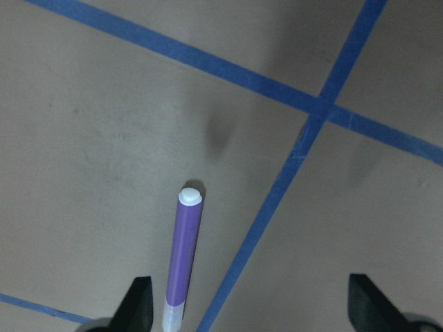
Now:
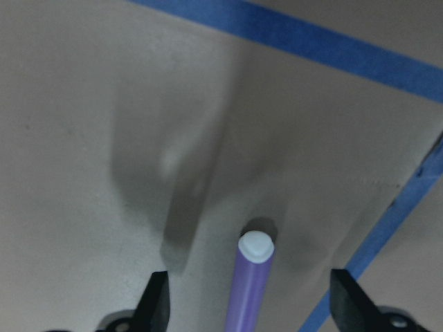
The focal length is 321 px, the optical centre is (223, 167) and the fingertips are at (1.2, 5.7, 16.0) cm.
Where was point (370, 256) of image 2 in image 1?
[270, 213]
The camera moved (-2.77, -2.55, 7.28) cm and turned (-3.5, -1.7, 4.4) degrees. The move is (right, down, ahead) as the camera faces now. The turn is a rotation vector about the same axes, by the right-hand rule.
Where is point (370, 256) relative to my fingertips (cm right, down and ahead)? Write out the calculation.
In image 1: (270, 213)
Lens distortion: small
Without the rotation = (270, 213) rotated by (3.5, 1.7, -4.4) degrees = (282, 189)
Shift in x = 282 - 370 = -88 px
Pixels from centre = 282 - 223 = 59 px
Depth = (focal length * move right - pixels from centre * move ahead) / shift = (321 * (-2.77) - 59 * 7.28) / (-88) = (-889.17 - 429.52) / (-88) = -1318.69 / (-88) = 15.0 cm
Right of the camera = (x - centre x) * depth / focal length = (370 - 223) * 15.0 / 321 = 6.9 cm
Down from the camera = (y - centre y) * depth / focal length = (256 - 167) * 15.0 / 321 = 4.2 cm
Offset = (right, down, depth) - fingertips = (6.9, 4.2, 15.0) - (1.2, 5.7, 16.0) = (5.7, -1.5, -1.0) cm
Between the fingers? no
